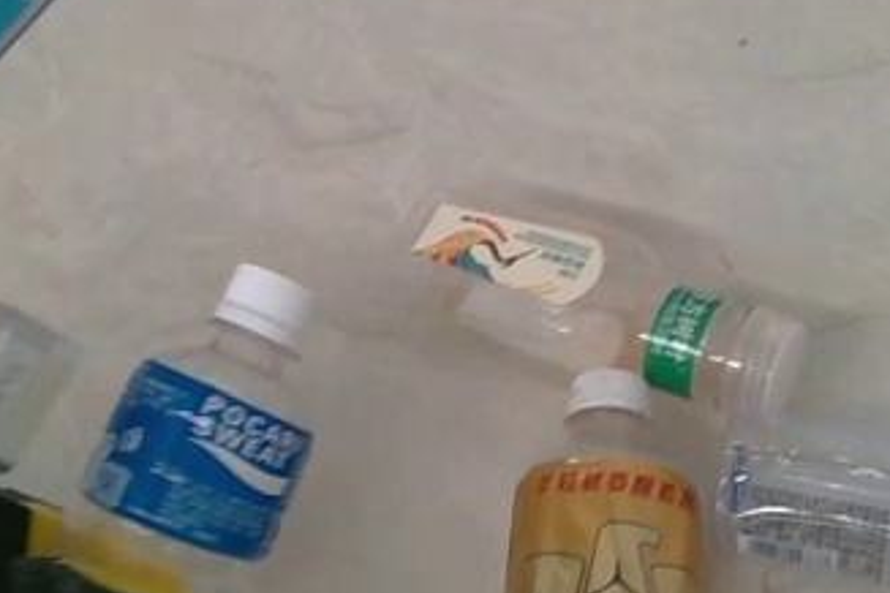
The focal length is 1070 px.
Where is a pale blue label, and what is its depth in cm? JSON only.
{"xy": [189, 461], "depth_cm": 31.7}
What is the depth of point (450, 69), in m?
0.570
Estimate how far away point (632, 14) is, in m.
0.549
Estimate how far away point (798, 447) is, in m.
0.346
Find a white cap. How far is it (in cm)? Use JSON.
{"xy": [262, 303], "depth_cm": 34.4}
